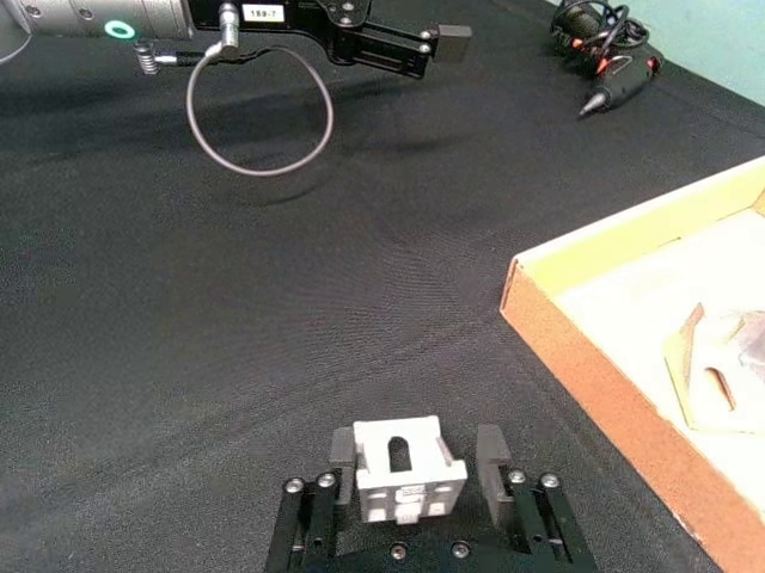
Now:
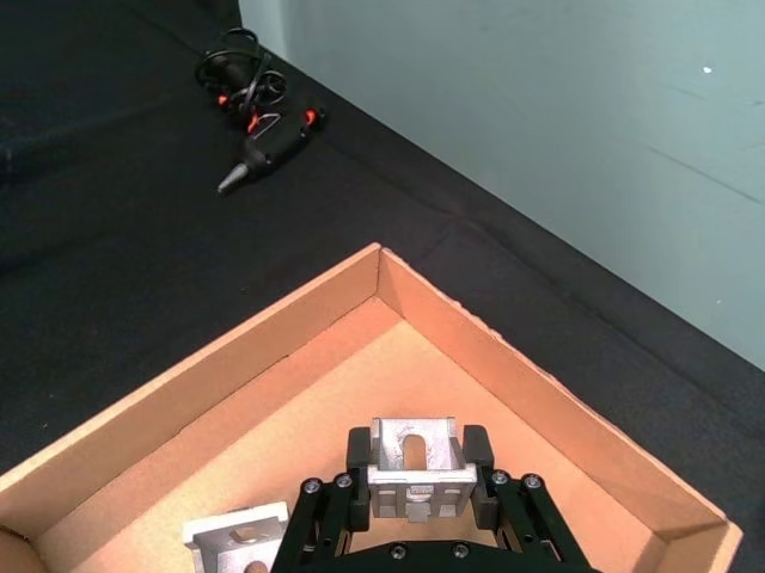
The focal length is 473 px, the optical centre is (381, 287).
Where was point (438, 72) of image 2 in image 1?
[712, 59]
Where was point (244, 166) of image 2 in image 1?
[603, 95]
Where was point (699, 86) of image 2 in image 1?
out of view
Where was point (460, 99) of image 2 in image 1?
[735, 87]
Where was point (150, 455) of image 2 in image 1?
[585, 281]
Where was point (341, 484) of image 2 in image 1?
on the gripper
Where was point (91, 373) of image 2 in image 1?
[514, 222]
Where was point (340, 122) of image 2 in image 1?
[669, 75]
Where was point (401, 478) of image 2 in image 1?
moved
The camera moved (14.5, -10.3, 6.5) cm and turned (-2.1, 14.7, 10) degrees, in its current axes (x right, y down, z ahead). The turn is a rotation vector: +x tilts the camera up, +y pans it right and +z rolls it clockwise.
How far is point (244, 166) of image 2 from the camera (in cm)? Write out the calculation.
Match in image 1: (603, 95)
Lens distortion: small
Corrected for the turn = (603, 95) rotated by (2.1, -14.7, -10) degrees = (436, 66)
Disparity in x = 436 − 244 = 192 px
Pixels from centre = 436 − 381 = 55 px
Depth = (focal length × move right − pixels from centre × move ahead) / disparity = (473 × 14.5 − 55 × 6.5) / 192 = (6858.5 − 357.5) / 192 = 6501 / 192 = 33.9 cm
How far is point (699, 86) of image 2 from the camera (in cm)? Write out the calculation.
Match in image 1: out of view, so can't triangulate
Depth by eye ≈ 45.3 cm
